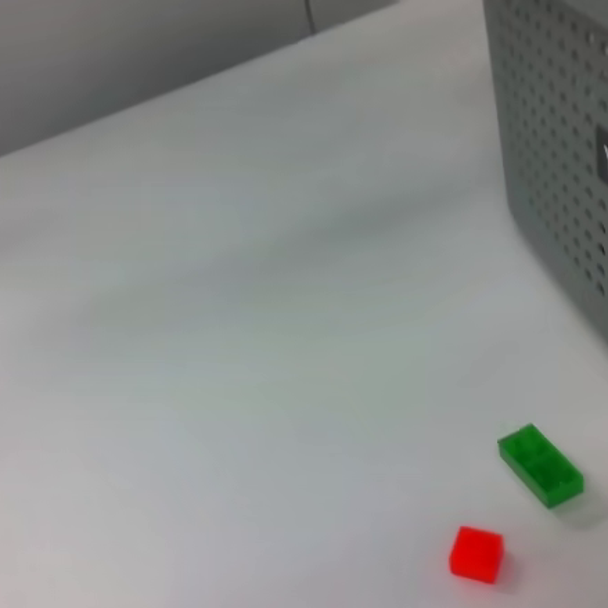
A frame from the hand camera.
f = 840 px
The span of the green block from edge to edge is 2 cm.
From one end to the other, the green block is roughly 3 cm.
The distance from the camera to the green block is 31 cm.
